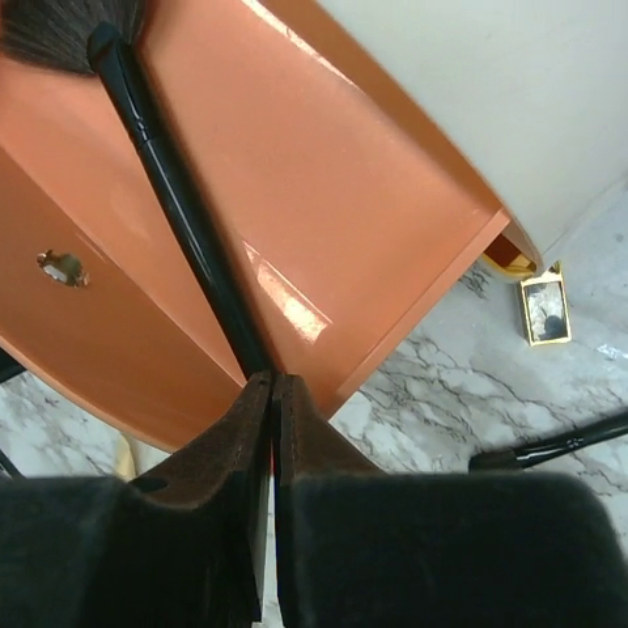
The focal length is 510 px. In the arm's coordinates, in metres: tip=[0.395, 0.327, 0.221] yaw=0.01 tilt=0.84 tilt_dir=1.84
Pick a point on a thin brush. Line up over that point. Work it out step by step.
Thin brush: pixel (83, 38)
Going straight down, the gripper lands at: (303, 369)
Error right in the image ≈ -0.074 m
Error up in the image ≈ 0.115 m
Image right, in the arm's axes = (cos(yaw), sin(yaw)) = (cos(0.01), sin(0.01)) = (1.000, 0.010)
Image up, in the arm's axes = (-sin(yaw), cos(yaw)) = (-0.010, 1.000)
Move = error right * image right + error up * image up = -0.074 * (1.000, 0.010) + 0.115 * (-0.010, 1.000) = (-0.075, 0.114) m
Goal = tip + move = (0.395, 0.327) + (-0.075, 0.114) = (0.320, 0.441) m
Length of the move = sqrt((-0.075)^2 + 0.114^2) = 0.136 m
Lined up before the move (within 0.02 m)? 0.136 >= 0.02, so no
